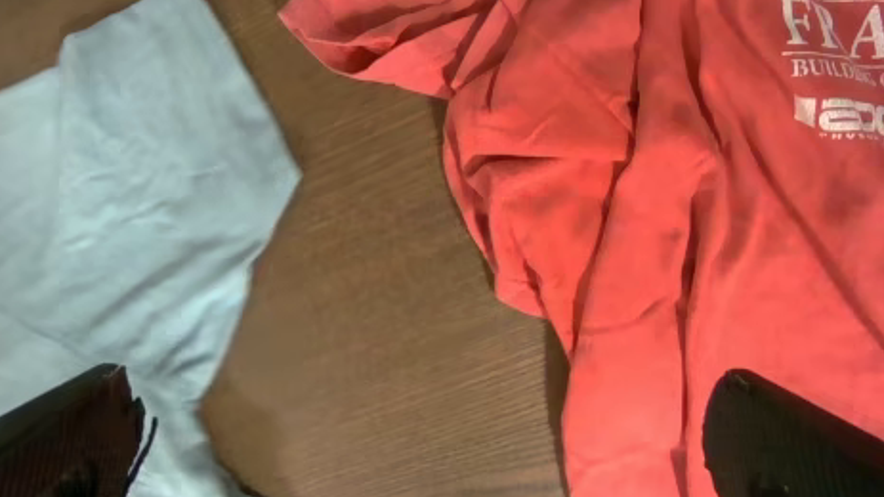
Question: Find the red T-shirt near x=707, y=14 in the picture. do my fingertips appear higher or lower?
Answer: The fingertips are lower in the picture.

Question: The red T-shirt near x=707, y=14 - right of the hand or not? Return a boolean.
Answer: true

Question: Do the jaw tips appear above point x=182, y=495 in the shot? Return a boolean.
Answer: True.

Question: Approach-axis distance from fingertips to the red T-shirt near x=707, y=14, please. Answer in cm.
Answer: 20.0 cm more.

